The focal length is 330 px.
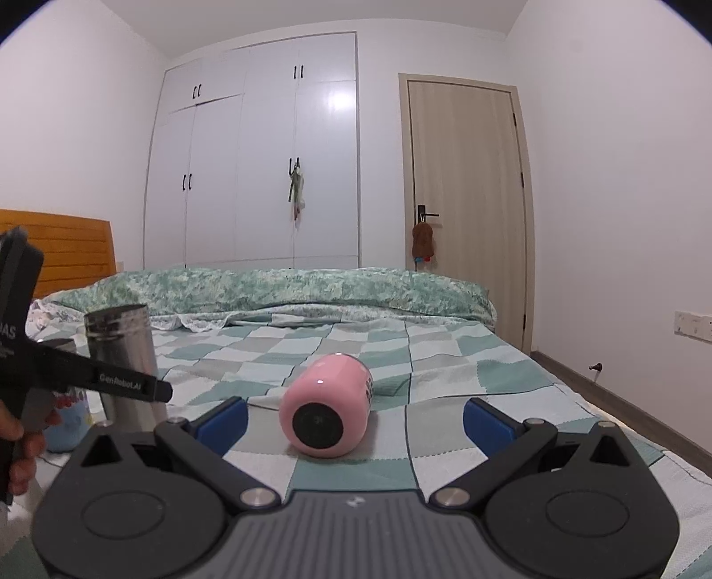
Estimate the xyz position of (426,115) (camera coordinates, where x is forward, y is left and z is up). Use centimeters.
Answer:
(197.1, -47.8, 145.0)

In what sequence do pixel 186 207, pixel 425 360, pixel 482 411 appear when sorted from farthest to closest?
pixel 186 207 → pixel 425 360 → pixel 482 411

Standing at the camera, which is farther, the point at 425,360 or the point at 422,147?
the point at 422,147

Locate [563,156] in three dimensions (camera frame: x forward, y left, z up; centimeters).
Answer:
(154.8, -125.3, 100.5)

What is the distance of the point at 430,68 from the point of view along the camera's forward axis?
1.903 m

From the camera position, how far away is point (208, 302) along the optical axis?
3.405 ft

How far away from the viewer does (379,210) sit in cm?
209.5

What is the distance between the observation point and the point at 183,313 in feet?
3.321

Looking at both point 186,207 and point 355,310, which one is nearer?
point 355,310

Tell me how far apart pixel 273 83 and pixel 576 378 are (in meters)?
2.875

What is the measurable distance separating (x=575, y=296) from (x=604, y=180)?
0.709 metres

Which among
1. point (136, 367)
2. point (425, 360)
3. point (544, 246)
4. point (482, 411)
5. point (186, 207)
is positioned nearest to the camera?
point (482, 411)

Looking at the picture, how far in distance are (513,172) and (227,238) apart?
209.0 cm

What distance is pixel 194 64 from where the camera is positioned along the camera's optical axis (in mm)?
1942

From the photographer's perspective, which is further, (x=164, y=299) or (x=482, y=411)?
(x=164, y=299)

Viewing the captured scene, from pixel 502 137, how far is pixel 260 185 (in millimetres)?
1770

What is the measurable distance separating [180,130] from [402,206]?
1.883m

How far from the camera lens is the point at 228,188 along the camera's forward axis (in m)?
2.113

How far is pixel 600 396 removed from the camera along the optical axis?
1.348 meters

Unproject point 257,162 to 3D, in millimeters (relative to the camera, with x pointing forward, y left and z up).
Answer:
(2076, 708, 1120)

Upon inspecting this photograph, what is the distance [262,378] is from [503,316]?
6.589 ft

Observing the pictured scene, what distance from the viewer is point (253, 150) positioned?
2062 millimetres

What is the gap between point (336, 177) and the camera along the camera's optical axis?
2.073 m
